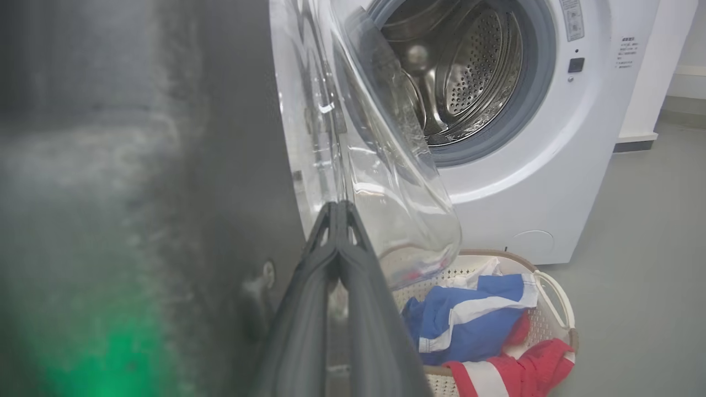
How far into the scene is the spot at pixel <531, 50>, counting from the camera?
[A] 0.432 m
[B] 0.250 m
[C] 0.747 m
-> A
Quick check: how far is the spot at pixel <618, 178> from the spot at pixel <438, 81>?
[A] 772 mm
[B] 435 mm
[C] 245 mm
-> A
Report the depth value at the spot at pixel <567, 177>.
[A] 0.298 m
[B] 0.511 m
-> B
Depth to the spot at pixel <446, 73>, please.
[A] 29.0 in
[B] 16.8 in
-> A
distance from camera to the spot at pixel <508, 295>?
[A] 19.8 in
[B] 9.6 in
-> A
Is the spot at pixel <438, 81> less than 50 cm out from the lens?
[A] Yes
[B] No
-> B
